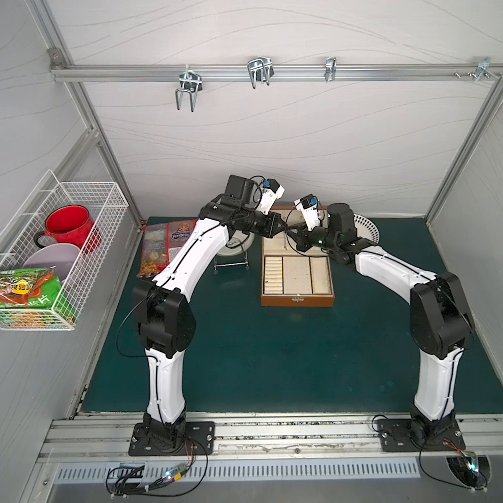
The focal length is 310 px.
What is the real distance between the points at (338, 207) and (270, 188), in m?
0.177
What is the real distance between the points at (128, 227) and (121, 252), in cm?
10.1
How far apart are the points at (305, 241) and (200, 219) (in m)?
0.312
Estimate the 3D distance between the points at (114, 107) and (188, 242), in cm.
60.2
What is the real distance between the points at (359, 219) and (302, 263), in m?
0.339
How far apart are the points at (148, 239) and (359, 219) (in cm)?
80.1
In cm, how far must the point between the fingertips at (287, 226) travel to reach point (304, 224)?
5.8
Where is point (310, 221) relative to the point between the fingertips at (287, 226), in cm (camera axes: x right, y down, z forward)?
6.2, -1.3, -3.2
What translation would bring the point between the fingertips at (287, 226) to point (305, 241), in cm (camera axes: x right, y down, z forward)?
4.8, 4.1, -3.2
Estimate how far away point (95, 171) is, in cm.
97.7
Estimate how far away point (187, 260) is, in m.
0.567
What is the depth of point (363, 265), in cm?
68.2
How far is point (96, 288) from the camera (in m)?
0.670
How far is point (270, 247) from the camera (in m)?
1.062
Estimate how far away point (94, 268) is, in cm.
67.0
